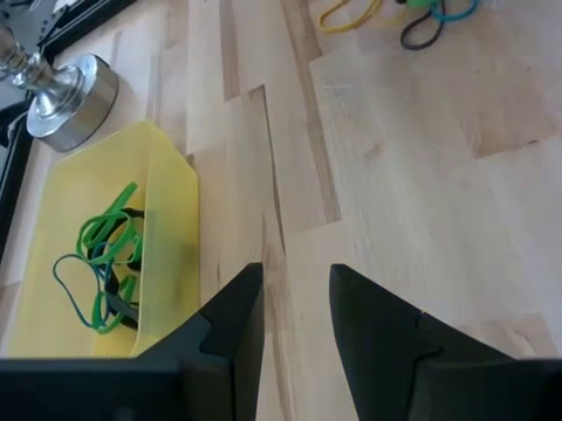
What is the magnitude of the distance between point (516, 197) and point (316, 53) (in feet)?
0.656

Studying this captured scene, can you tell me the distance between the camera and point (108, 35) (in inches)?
21.06

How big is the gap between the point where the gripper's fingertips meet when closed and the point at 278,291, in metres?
0.150

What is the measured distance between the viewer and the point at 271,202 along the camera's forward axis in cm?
28.9

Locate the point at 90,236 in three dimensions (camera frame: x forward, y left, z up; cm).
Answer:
(33.3, 17.2, -2.4)

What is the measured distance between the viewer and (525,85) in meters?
0.239

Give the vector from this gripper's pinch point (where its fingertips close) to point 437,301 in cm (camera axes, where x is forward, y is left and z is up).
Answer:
(10.2, -8.1, -3.0)

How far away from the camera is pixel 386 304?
0.260 ft

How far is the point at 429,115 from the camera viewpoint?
0.260 m

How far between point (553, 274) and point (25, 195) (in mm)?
535

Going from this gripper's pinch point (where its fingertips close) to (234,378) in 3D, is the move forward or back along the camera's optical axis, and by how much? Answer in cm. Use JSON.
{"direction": "back", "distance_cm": 5.1}

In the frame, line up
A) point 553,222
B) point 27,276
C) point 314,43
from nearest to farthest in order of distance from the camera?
1. point 553,222
2. point 27,276
3. point 314,43

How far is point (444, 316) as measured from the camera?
207mm

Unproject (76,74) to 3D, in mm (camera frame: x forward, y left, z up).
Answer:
(444, 247, 164)

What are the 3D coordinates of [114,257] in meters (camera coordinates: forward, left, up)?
(0.308, 0.139, -0.040)

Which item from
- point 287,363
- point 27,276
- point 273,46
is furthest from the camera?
point 273,46

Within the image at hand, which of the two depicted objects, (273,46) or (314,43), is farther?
(273,46)

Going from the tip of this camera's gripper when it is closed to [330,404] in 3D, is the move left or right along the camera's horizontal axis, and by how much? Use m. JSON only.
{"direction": "right", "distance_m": 0.023}

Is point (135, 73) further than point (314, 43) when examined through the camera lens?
Yes

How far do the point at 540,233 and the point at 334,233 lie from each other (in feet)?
0.371

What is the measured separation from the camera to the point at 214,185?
12.68 inches

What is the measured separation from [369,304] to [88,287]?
1.066ft

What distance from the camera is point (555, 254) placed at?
19.7 centimetres

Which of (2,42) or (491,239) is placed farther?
(2,42)

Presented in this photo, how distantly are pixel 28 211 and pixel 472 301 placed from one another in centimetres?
47.5

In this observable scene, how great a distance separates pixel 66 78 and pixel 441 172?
0.431 metres

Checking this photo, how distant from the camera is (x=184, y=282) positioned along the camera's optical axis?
0.271 metres
